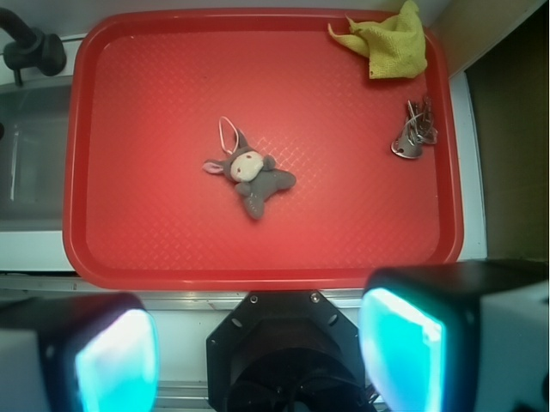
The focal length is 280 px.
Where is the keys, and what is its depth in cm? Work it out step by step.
Position in the image: (412, 132)
Endpoints: (404, 123), (437, 135)
Size in the image = √((437 - 404)² + (135 - 123)²) = 35 px
Actual size ≈ 3.6 cm
Depth = focal length · actual size / size in the image = 280 · 3.6 / 35 = 28.8 cm
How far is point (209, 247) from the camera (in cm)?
29.2
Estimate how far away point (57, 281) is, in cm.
28.8
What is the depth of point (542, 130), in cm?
22.6
